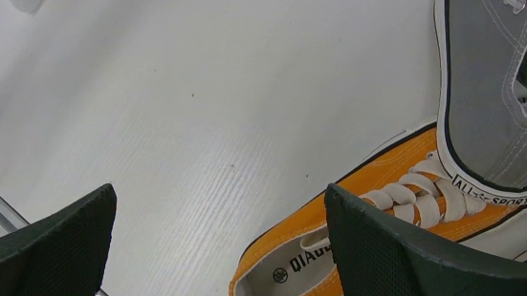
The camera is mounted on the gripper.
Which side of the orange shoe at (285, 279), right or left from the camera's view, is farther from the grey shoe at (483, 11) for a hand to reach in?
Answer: left
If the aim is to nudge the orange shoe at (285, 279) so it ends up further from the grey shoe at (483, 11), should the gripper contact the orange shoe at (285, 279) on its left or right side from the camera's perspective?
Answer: right
